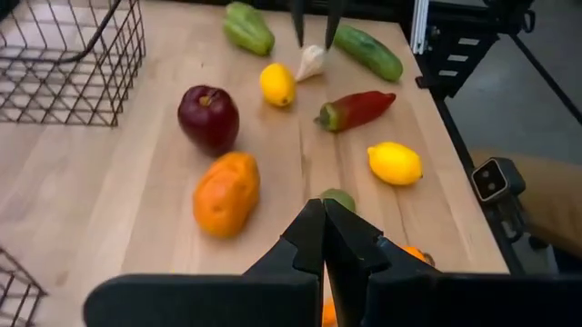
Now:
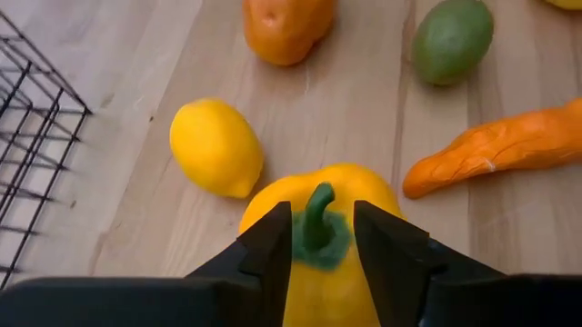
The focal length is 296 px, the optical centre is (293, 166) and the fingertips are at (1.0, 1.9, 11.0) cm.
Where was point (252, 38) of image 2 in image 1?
[200, 218]
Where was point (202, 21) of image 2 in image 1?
[149, 196]
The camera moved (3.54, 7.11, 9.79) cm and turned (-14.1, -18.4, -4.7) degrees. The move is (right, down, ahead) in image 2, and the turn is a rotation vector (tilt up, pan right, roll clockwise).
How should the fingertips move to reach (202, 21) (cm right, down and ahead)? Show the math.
In image 1: (149, 196)
Lens distortion: small
Without the rotation = (149, 196) rotated by (14.1, 18.4, 4.7) degrees = (254, 116)
Shift in y = 116 - 21 = 95 px
Pixels from centre = 116 - 166 = -50 px
Depth = (focal length * move down - pixels from centre * move ahead) / shift = (296 * 7.11 - (-50) * 9.79) / 95 = (2104.56 - (-489.5)) / 95 = 2594.06 / 95 = 27.3 cm
Right of the camera: about -8.5 cm
Down from the camera: about -13.5 cm
From the fingertips = (right, down, depth) - fingertips = (-8.5, -13.5, 27.3) - (1.0, 1.9, 11.0) = (-9.5, -15.4, 16.3) cm
Between the fingers? no
